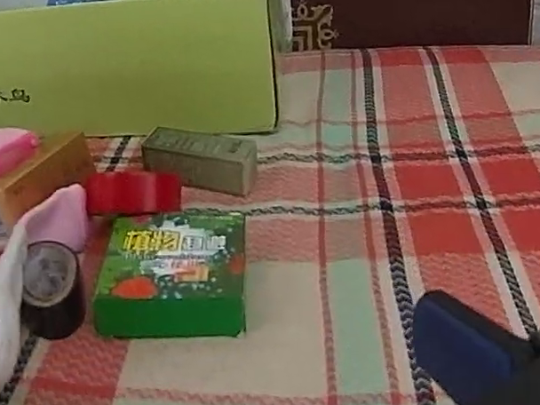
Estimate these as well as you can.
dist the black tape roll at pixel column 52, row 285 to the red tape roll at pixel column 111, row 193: 0.059 m
